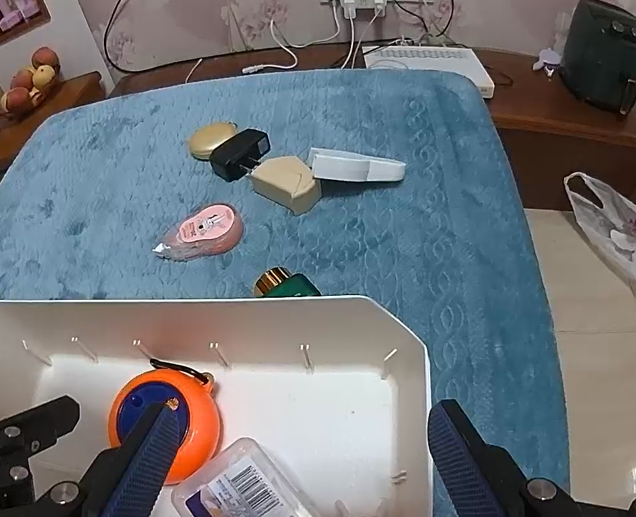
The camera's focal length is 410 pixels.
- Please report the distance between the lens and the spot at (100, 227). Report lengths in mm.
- The distance from the camera to the spot at (100, 227) is 378 mm.
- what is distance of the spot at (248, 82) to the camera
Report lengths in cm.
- From the viewpoint of this photo, the spot at (248, 82) is 50.2 cm away.
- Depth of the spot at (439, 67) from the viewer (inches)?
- The z-distance from the camera to the spot at (439, 67) is 37.7 in.
